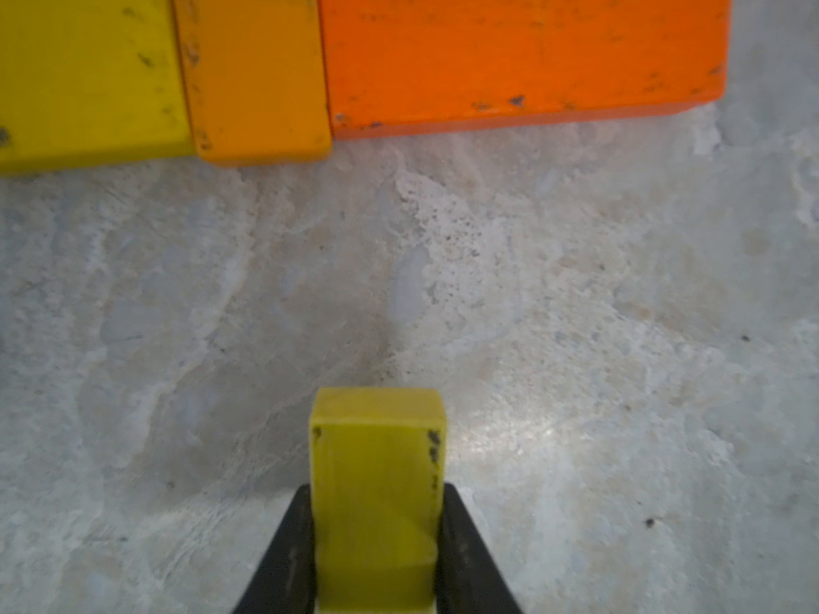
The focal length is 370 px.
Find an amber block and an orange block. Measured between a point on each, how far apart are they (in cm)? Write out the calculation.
Amber block: at (255, 56), depth ≈ 7.4 cm
Orange block: at (520, 38), depth ≈ 7.7 cm
Gap in the image plane ≈ 5.5 cm
Depth gap = 7.7 - 7.4 = 0.3 cm
Total distance = √(gap in the image plane² + depth gap²) = √(5.5² + 0.3²) = 5.5 cm
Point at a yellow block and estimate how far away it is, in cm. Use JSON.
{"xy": [17, 74], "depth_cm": 7.1}
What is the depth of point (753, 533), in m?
0.121
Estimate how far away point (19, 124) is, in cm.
7.3
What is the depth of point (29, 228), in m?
0.090
